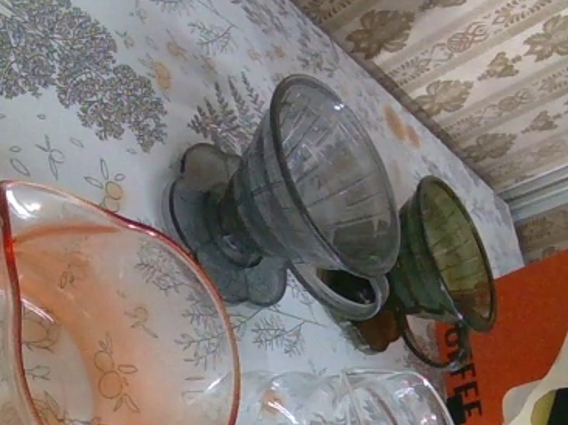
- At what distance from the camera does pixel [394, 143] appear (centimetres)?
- Around 61.0cm.
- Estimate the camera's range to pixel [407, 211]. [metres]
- Looks like 0.373m.
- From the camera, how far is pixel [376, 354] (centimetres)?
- Somewhere near 42.5cm.
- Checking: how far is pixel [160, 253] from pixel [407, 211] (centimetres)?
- About 22.4cm.
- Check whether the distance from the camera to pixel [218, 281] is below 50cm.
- yep
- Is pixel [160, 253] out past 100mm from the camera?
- yep
